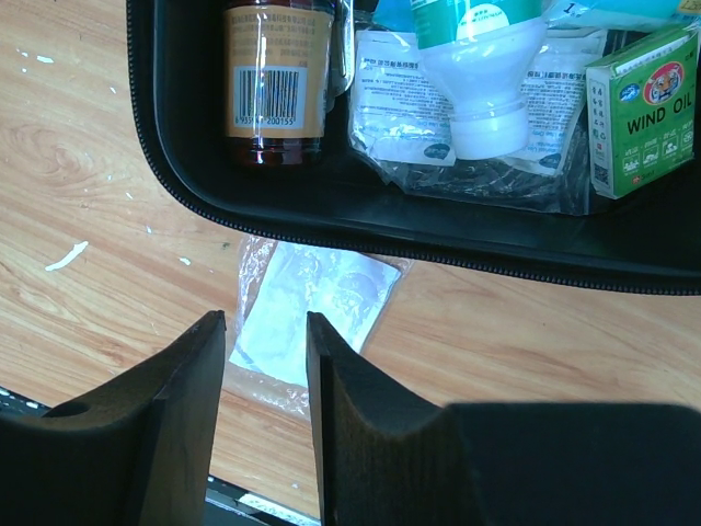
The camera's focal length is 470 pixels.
(1) Do you need to move left to be aligned with the plastic bag @ (298, 278)?
A. Yes
B. No
Solution: B
(2) Along the gripper's forward direction, how far do the fingertips have left to the plastic bag @ (298, 278)?
A. 4.2 centimetres
B. 13.4 centimetres
C. 7.5 centimetres
Solution: C
(3) gripper to the white bottle @ (482, 38): go left or go right?
A. left
B. right
Solution: B
(4) What distance lies between the green box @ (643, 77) and the tips of the gripper?
A. 7.6 centimetres
B. 16.4 centimetres
C. 3.5 centimetres
Solution: B
(5) What's the left-right separation from the fingertips to the brown bottle @ (278, 30)? Use centimeters.
Solution: 0.4 centimetres to the right
(6) Does the TCP fall short of the brown bottle @ (278, 30) after 20 centimetres along its heading?
A. Yes
B. No
Solution: B
(7) By how much should the gripper move forward to bring its tips level with the white bottle @ (482, 38)?
A. 2.9 centimetres
B. 1.7 centimetres
C. 4.8 centimetres
D. 7.9 centimetres
Solution: D
